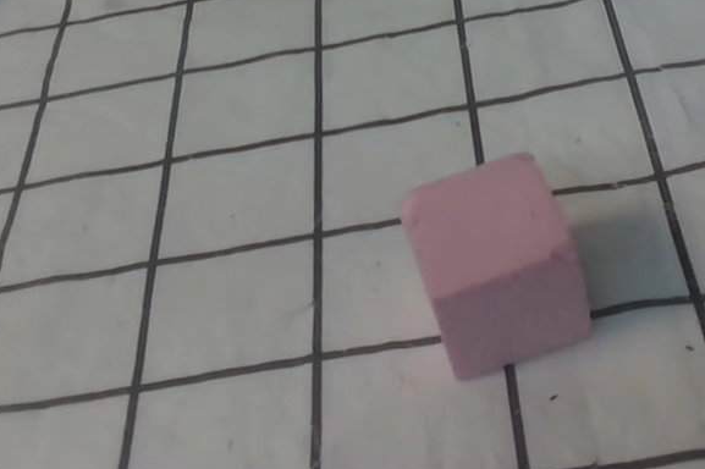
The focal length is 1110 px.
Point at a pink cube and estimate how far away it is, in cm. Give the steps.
Location: (488, 233)
Endpoints: (466, 172), (530, 356)
Size in the image = sqrt((530 - 466)^2 + (356 - 172)^2) = 195 px
Real size: about 4.6 cm
Distance from the camera = focal length * real size / size in the image = 1110 * 4.6 / 195 = 26.2 cm
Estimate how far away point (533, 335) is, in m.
0.262
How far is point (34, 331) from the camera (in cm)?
30.8
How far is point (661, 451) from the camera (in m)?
0.247
